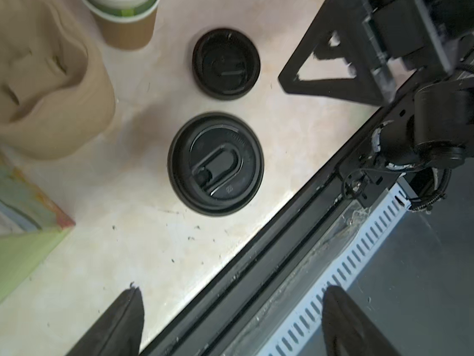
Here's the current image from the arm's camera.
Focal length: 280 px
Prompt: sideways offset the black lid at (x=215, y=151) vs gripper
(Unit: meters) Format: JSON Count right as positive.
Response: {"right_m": -0.011}

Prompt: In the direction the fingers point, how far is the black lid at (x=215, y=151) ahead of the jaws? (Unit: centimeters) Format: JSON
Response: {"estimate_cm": 15.7}

